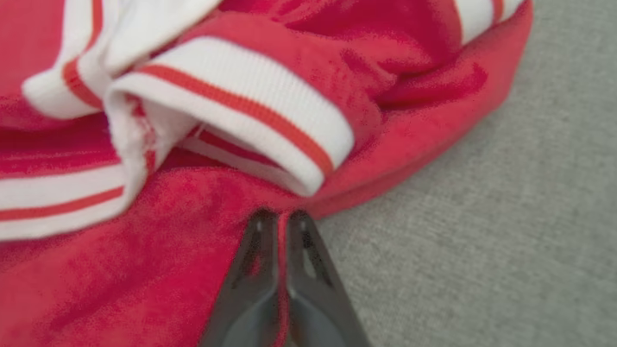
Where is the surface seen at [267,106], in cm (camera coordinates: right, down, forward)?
(-0.8, -1.3, 8.5)

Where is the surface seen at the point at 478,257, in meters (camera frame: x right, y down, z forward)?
(0.042, 0.021, 0.105)

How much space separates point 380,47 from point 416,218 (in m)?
0.045

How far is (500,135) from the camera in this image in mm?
130

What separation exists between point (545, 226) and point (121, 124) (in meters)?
0.106

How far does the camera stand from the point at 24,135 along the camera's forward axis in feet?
0.319

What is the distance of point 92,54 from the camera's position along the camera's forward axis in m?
0.094

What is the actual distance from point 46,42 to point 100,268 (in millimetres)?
63

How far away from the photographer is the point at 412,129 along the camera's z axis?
0.111 m

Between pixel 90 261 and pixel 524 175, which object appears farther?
pixel 524 175

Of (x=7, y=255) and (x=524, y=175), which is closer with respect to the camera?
(x=7, y=255)

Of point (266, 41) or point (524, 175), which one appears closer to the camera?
point (266, 41)

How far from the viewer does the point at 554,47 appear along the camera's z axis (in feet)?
0.515

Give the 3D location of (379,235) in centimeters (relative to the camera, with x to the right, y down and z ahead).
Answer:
(1.8, 1.6, 10.9)

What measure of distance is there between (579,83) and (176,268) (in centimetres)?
14.0

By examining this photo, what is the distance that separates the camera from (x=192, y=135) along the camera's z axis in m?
0.104

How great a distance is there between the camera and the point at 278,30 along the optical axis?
0.091 m

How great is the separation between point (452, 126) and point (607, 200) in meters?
0.046

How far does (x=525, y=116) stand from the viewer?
13.5 cm

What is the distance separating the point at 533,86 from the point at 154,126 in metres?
0.121

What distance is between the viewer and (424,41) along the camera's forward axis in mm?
108
